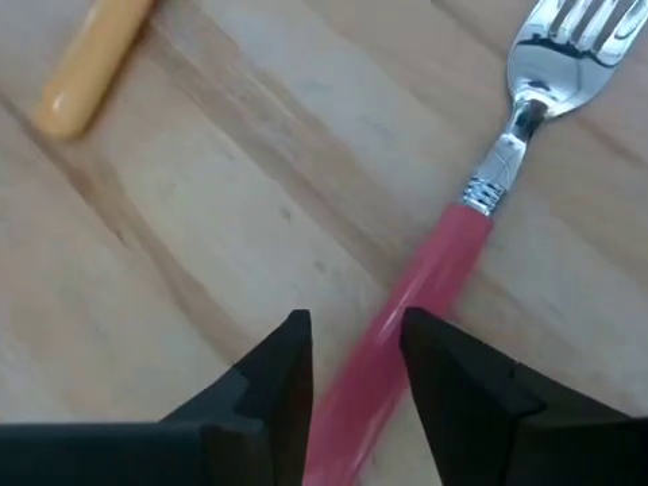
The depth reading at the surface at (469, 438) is 0.072 m.
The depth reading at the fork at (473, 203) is 0.111 m.
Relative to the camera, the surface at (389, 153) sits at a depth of 0.119 m.
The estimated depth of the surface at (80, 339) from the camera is 0.125 m.
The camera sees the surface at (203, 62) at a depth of 0.130 m.
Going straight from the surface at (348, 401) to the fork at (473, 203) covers 0.058 m.
